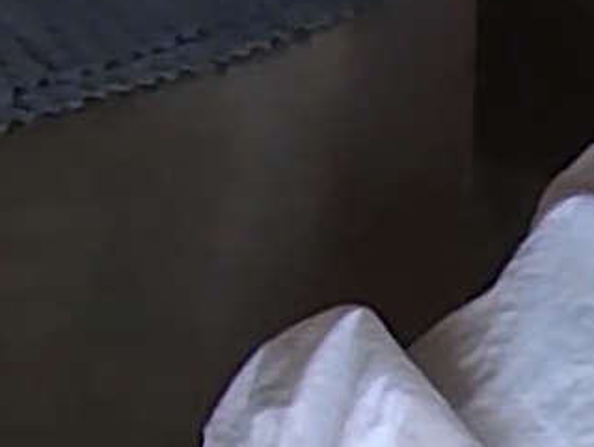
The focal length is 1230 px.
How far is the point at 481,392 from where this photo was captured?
0.220 m

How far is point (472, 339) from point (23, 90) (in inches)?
9.80

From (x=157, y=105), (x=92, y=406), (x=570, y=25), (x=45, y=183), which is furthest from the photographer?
(x=570, y=25)

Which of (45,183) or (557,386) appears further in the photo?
(45,183)

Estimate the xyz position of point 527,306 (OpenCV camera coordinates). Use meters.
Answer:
(0.042, 0.015, 0.232)

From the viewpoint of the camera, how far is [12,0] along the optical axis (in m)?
0.466

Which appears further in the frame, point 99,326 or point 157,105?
point 157,105

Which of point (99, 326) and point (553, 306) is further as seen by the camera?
point (99, 326)

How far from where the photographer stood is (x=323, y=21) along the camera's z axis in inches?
18.92

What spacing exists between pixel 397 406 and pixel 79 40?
0.924 feet

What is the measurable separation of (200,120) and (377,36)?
8.4 centimetres

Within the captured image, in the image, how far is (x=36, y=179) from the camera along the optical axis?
0.403m

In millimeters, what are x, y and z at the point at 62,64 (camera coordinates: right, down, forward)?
(-86, -58, 446)

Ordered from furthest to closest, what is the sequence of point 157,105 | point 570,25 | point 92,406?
point 570,25 → point 157,105 → point 92,406

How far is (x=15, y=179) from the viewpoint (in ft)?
1.322

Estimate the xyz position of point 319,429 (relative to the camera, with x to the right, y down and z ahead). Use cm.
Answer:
(0.4, 3.7, 22.4)

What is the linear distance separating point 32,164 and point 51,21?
2.97 inches

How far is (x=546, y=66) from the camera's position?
3.972 ft

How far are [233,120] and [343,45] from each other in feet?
0.194

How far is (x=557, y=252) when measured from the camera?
0.242 meters

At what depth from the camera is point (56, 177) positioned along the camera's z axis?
409mm

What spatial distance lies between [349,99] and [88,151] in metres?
0.098

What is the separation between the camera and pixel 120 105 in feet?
1.452
